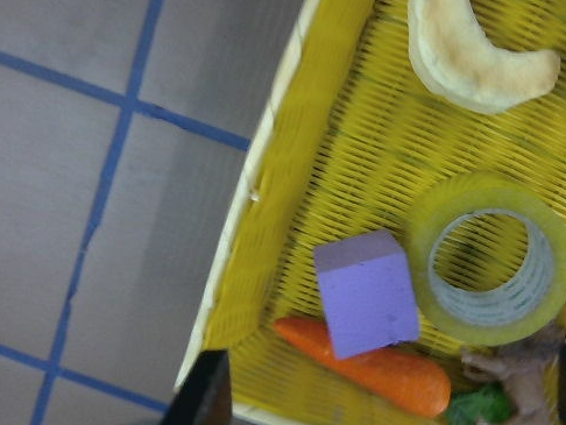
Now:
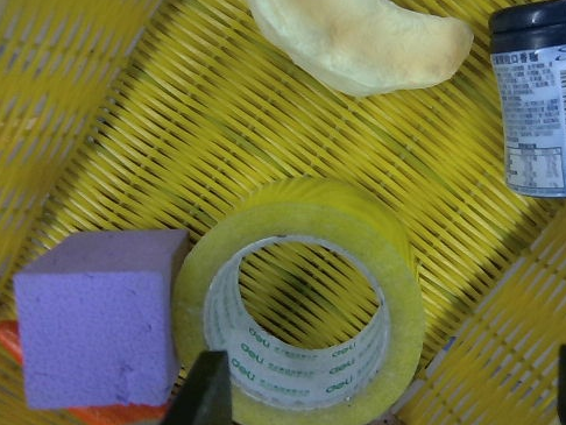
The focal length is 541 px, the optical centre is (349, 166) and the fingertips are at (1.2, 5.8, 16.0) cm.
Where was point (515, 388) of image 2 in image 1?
out of view
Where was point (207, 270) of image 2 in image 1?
[427, 246]
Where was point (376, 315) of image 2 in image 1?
[528, 255]
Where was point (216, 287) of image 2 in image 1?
[431, 256]
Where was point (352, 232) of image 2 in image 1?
[516, 200]
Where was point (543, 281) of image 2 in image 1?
out of view
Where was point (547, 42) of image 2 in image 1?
out of view
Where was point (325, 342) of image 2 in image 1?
[493, 285]
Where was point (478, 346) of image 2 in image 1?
out of view
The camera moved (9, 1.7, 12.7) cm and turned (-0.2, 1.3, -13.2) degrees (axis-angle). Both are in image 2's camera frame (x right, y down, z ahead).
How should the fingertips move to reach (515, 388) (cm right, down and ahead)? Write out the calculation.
In image 1: out of view, so can't triangulate
Depth ~ 24.4 cm
Right of the camera = (x - centre x) * depth / focal length = (515 - 349) * 24.4 / 541 = 7.5 cm
Down from the camera = (y - centre y) * depth / focal length = (388 - 166) * 24.4 / 541 = 10.0 cm
From the fingertips = (right, down, depth) - fingertips = (7.5, 10.0, 24.4) - (1.2, 5.8, 16.0) = (6.3, 4.2, 8.4) cm
Would the fingertips close on that exact spot? no
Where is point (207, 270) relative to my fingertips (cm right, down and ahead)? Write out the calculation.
In image 1: (427, 246)
Lens distortion: small
Corrected for the turn = (427, 246) rotated by (0.2, -1.3, 13.2) degrees = (395, 258)
Disparity in x = 395 - 207 = 188 px
Pixels from centre = 395 - 349 = 46 px
Depth = (focal length * move right - pixels from centre * move ahead) / disparity = (541 * 9 - 46 * 12.7) / 188 = (4869 - 584.2) / 188 = 4284.8 / 188 = 22.8 cm
Right of the camera = (x - centre x) * depth / focal length = (207 - 349) * 22.8 / 541 = -6.0 cm
Down from the camera = (y - centre y) * depth / focal length = (270 - 166) * 22.8 / 541 = 4.4 cm
From the fingertips = (right, down, depth) - fingertips = (-6.0, 4.4, 22.8) - (1.2, 5.8, 16.0) = (-7.2, -1.4, 6.8) cm
Would the fingertips close on that exact spot? no
